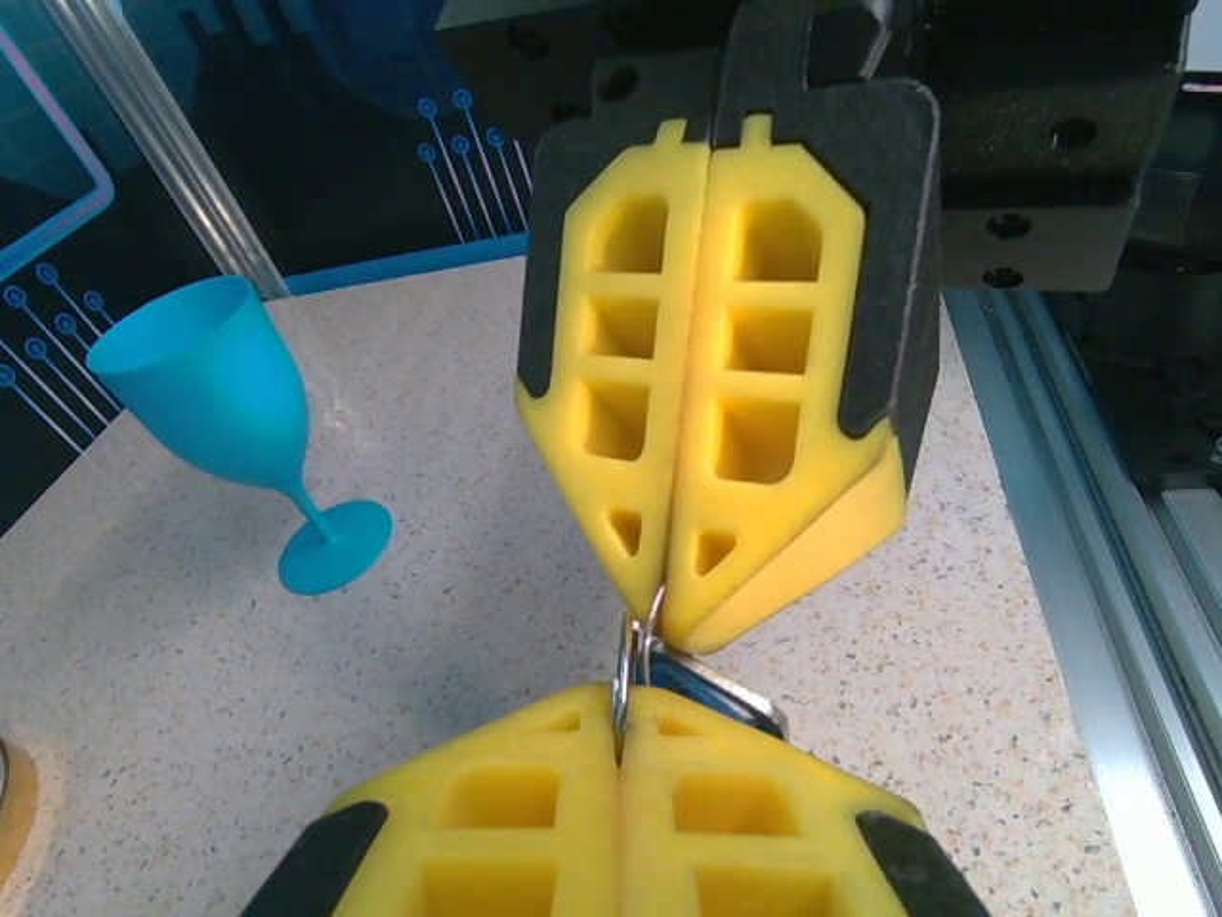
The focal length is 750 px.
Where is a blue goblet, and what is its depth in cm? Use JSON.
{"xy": [197, 362], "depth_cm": 32.9}
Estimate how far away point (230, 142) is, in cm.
74.1
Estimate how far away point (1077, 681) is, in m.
0.29
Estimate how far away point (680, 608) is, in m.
0.09
